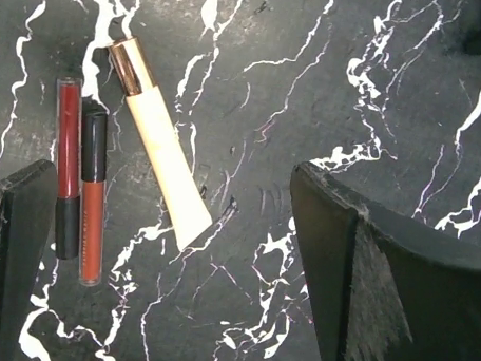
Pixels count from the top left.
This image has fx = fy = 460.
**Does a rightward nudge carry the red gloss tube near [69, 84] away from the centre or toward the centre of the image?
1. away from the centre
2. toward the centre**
2

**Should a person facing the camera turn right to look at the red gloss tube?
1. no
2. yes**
2

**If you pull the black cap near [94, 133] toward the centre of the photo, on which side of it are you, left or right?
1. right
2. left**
1

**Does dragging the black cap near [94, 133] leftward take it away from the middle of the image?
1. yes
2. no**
1

